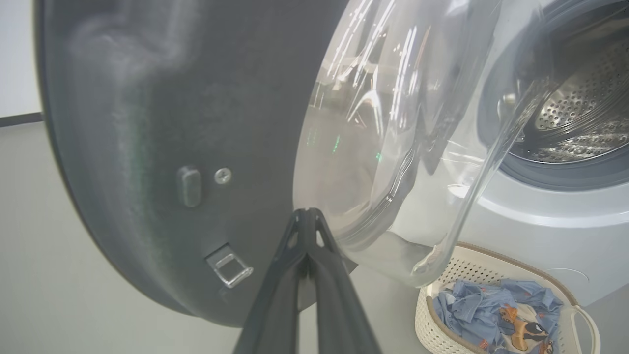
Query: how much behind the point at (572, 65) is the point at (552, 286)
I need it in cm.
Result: 13.8 cm
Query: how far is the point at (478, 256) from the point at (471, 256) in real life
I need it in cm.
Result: 1.5 cm
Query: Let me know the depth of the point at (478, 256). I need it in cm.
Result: 53.1 cm
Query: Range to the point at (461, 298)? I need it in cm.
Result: 51.2 cm
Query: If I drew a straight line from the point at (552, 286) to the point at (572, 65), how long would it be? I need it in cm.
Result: 43.2 cm
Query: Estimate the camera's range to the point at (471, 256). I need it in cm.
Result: 53.7 cm
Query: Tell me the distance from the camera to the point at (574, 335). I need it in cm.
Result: 40.6 cm
